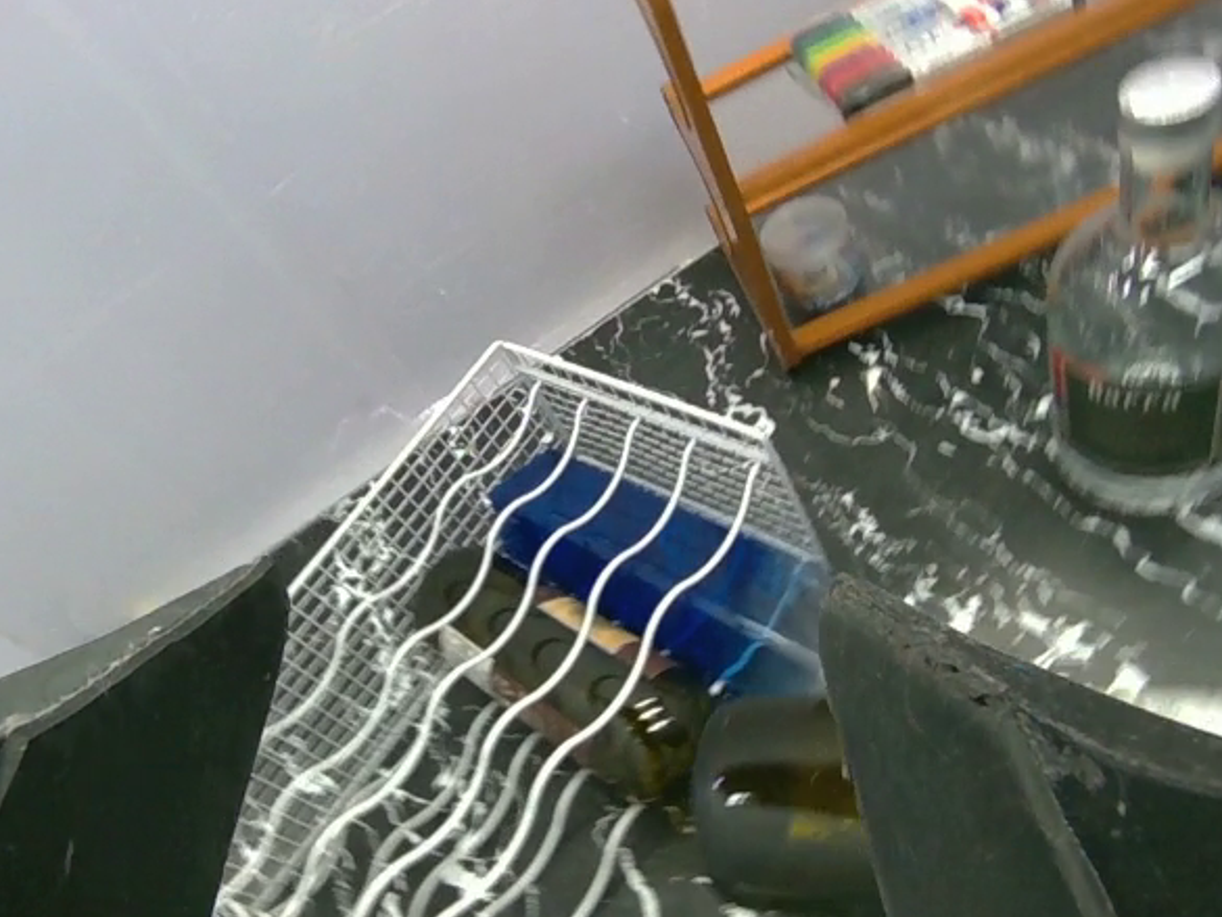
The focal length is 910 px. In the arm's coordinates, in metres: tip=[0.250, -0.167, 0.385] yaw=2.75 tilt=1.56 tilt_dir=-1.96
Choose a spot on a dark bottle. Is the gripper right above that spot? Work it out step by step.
Dark bottle: pixel (640, 746)
Spot straight below the gripper: (788, 899)
Offset right in the image ≈ -0.077 m
Offset up in the image ≈ 0.102 m
Image right, in the arm's axes = (cos(yaw), sin(yaw)) = (cos(2.75), sin(2.75)) = (-0.924, 0.382)
Image up, in the arm's axes = (-sin(yaw), cos(yaw)) = (-0.382, -0.924)
Move = offset right × image right + offset up × image up = -0.077 × (-0.924, 0.382) + 0.102 × (-0.382, -0.924) = (0.032, -0.124) m
New position = tip + move = (0.250, -0.167) + (0.032, -0.124) = (0.282, -0.291) m
Length of the move = √(0.032² + (-0.124)²) = 0.128 m
Lined up (within 0.02 m)? 0.128 ≥ 0.02, so no
